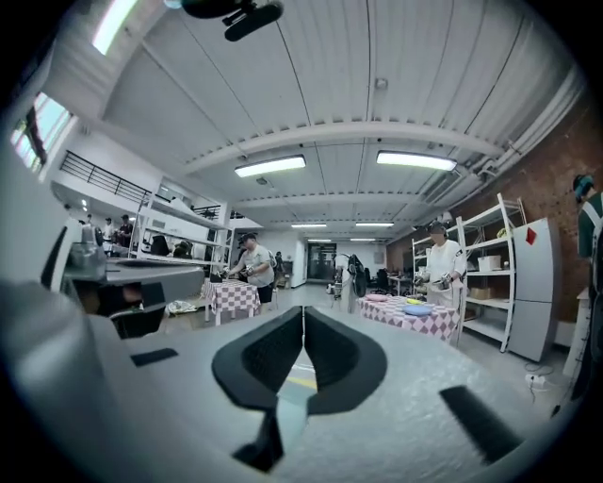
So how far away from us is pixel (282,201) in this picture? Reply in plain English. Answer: In this image, the depth of pixel (282,201) is roughly 3.85m.
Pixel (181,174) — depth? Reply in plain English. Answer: Looking through the camera, pixel (181,174) is about 2.34m away.
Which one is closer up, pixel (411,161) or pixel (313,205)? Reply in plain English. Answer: Checking pixel (411,161) against pixel (313,205), the one with less depth is pixel (411,161).
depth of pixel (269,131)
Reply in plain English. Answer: Pixel (269,131) is at a depth of 1.75m.
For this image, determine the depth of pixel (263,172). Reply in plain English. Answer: Pixel (263,172) has a depth from the camera of 2.17m.
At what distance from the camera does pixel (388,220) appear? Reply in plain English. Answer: The camera is separated from pixel (388,220) by 4.52m.
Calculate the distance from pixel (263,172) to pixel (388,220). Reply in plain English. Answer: distance from pixel (263,172) to pixel (388,220) is roughly 4.35m
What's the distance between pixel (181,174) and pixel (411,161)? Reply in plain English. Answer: Taking depth into account, pixel (181,174) and pixel (411,161) are 4.17m apart.
